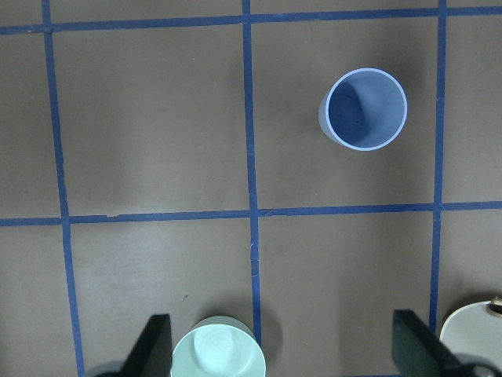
Q: To center the mint-green bowl at (218, 349) on the gripper's axis, what sideways and vertical motion is required?
A: Approximately 5.9 cm left and 19.5 cm down.
Q: In the approach direction, what's the distance between the fingertips and the mint-green bowl at (218, 349)?
A: Close to 31.3 cm.
